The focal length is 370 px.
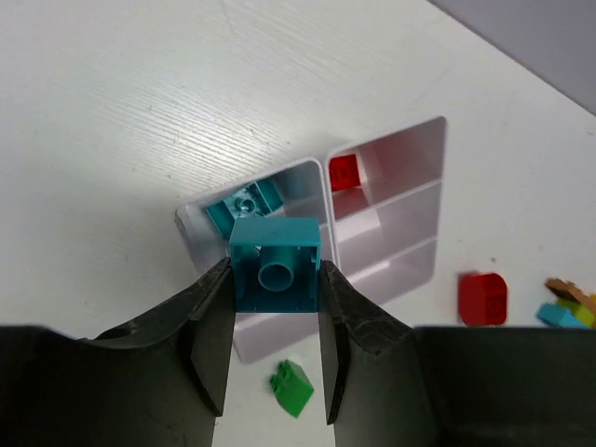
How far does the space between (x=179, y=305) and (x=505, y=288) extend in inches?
15.80

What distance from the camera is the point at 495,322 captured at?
0.40m

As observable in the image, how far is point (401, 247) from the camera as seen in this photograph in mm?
305

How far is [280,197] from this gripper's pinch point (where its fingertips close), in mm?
160

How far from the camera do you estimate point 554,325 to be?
448mm

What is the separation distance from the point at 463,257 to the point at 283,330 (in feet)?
0.77

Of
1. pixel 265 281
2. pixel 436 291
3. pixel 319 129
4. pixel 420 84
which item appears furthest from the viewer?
pixel 436 291

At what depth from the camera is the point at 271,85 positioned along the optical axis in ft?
1.13

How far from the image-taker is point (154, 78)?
317mm

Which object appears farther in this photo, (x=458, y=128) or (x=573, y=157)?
(x=573, y=157)

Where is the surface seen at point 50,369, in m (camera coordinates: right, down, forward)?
(-0.025, 0.015, 0.038)

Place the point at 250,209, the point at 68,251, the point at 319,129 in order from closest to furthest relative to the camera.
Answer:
the point at 250,209
the point at 68,251
the point at 319,129

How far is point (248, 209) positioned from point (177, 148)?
0.10 m

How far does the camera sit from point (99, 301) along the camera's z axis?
326mm

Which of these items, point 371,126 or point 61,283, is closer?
point 61,283

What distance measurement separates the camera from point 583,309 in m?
0.44

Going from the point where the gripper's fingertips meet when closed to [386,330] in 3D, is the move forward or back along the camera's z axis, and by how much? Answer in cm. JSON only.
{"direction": "back", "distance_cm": 7.2}

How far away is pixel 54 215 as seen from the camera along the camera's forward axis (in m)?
0.31

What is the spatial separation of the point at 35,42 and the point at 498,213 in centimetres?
49.2

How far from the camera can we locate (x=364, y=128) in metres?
0.37

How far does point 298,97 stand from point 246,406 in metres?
0.32

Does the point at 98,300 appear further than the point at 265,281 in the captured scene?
Yes

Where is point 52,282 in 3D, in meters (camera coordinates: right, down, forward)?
(-0.207, 0.048, 0.315)

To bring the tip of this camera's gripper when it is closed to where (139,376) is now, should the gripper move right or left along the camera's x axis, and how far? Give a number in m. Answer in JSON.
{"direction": "left", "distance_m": 0.017}

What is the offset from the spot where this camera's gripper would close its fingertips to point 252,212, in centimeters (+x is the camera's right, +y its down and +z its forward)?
(-2.5, -2.8, 14.1)

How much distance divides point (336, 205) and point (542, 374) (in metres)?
0.28

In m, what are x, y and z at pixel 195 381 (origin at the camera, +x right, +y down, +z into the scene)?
(-0.021, 0.034, 0.080)
